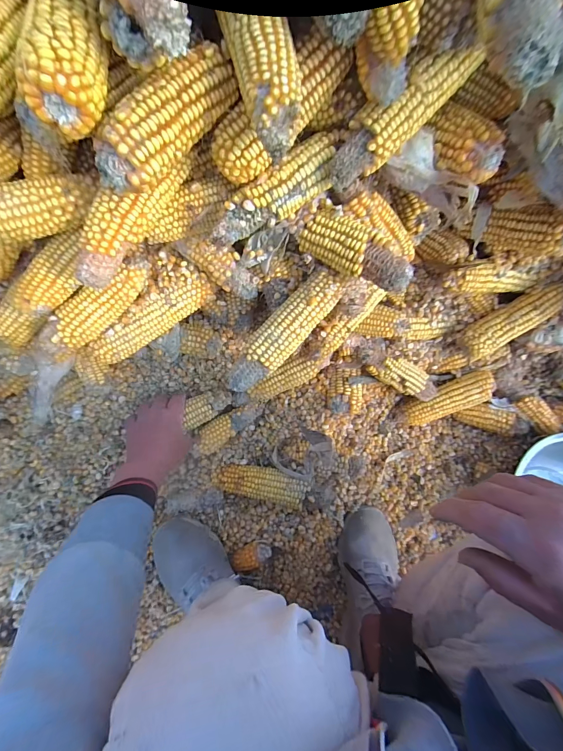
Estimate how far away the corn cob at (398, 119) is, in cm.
31.0
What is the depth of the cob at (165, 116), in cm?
26.8
